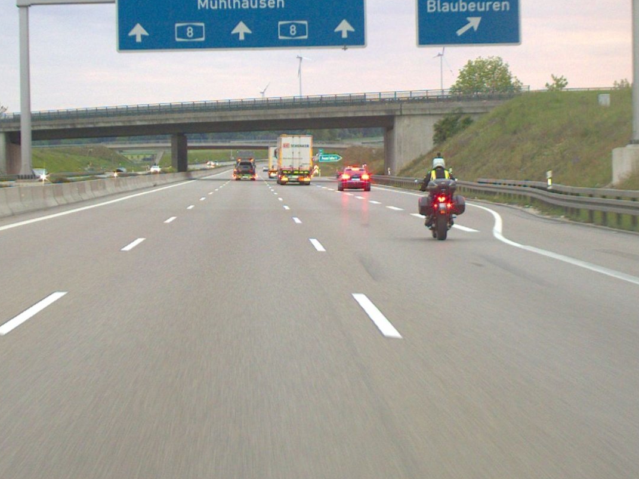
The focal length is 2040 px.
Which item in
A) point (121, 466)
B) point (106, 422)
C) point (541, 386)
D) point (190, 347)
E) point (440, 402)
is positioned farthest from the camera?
point (190, 347)

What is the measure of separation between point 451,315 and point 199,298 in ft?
11.6

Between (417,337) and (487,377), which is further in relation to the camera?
(417,337)

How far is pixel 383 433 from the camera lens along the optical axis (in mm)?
11628

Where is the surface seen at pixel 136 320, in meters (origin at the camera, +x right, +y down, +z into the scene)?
(-1.77, 0.77, 19.76)

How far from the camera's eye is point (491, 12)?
245 feet

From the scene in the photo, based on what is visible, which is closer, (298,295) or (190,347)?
(190,347)

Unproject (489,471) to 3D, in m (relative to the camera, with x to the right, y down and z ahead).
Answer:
(0.85, 1.15, 10.31)

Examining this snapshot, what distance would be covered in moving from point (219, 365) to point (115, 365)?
78cm

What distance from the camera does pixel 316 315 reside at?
2014 centimetres

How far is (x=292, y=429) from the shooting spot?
11.8 metres

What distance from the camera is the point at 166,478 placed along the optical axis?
988 cm

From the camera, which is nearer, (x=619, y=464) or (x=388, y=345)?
(x=619, y=464)

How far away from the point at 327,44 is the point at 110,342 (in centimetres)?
5775

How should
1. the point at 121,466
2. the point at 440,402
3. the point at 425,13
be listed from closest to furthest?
the point at 121,466
the point at 440,402
the point at 425,13

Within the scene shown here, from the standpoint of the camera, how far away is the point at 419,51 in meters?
74.6

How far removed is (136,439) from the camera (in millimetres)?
11226

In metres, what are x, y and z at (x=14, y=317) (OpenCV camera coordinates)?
(-2.94, 0.74, 19.60)

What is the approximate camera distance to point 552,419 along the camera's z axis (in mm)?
12350

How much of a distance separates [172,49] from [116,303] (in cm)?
5290

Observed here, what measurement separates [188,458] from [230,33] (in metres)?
64.3

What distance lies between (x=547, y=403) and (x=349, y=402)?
127cm

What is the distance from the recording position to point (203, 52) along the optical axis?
74.4 m
